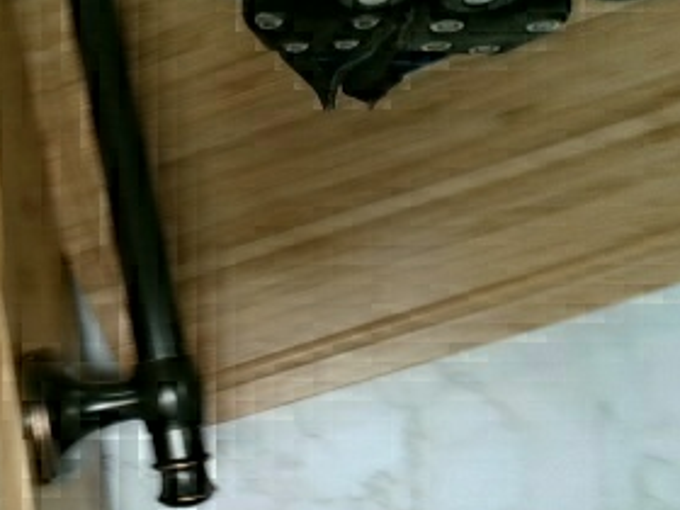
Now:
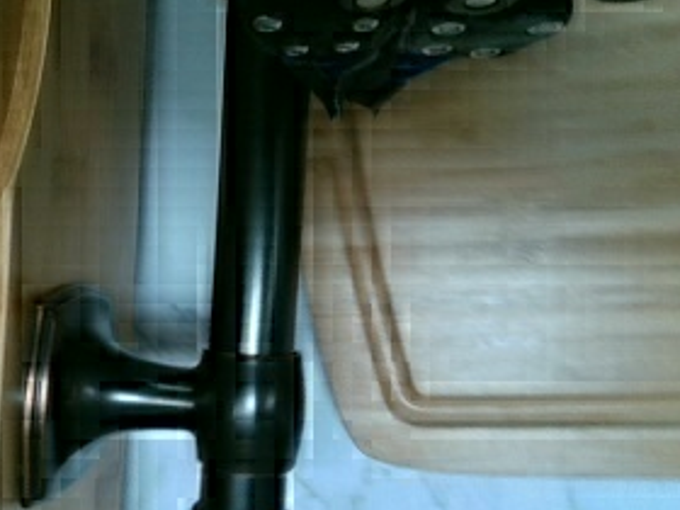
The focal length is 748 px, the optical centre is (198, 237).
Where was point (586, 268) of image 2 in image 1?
[260, 276]
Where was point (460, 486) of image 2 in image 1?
[229, 435]
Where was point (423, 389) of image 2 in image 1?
hidden
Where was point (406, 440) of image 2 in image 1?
hidden
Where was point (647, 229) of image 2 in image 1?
[287, 245]
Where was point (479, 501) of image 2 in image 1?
[243, 441]
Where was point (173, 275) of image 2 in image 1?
hidden
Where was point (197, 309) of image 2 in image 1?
hidden
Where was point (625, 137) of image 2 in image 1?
[261, 195]
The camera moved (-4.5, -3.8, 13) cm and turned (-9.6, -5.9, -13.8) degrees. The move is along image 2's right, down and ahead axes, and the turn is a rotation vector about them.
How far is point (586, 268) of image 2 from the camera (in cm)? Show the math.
Same point in image 1: (260, 276)
Lens distortion: small
Without the rotation = (260, 276) rotated by (9.6, 5.9, 13.8) degrees = (342, 174)
Disparity in x = 342 - 586 = -244 px
Pixels from centre = 342 - 198 = 144 px
Depth = (focal length * move right - pixels from centre * move ahead) / disparity = (748 * (-4.5) - 144 * 13) / (-244) = (-3366 - 1872) / (-244) = -5238 / (-244) = 21.5 cm
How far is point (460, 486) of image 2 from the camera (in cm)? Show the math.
Same point in image 1: (229, 435)
Lens distortion: small
Without the rotation = (229, 435) rotated by (9.6, 5.9, 13.8) degrees = (272, 318)
Disparity in x = 272 - 460 = -188 px
Pixels from centre = 272 - 198 = 74 px
Depth = (focal length * move right - pixels from centre * move ahead) / disparity = (748 * (-4.5) - 74 * 13) / (-188) = (-3366 - 962) / (-188) = -4328 / (-188) = 23.0 cm
